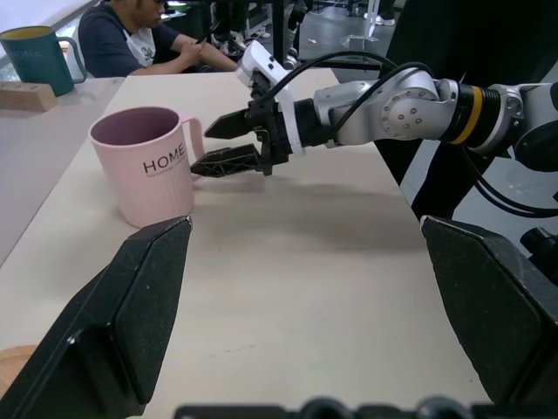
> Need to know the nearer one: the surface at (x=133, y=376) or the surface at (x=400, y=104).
the surface at (x=133, y=376)
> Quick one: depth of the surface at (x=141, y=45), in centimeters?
134 cm
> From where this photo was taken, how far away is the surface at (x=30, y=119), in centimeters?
52 cm
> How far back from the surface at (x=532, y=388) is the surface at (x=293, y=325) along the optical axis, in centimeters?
19 cm
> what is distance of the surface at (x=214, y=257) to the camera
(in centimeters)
30 cm
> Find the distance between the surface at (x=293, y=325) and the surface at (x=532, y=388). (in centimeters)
20 cm
